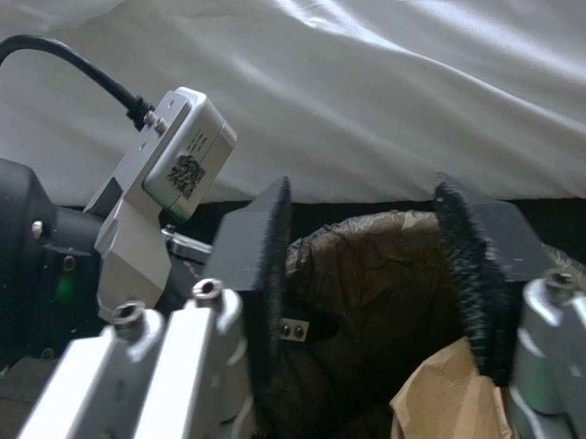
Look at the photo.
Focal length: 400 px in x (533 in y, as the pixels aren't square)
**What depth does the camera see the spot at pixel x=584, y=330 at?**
6.5 cm.

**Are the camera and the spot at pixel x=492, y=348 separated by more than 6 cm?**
Yep.

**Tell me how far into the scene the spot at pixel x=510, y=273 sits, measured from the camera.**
8.2 cm.

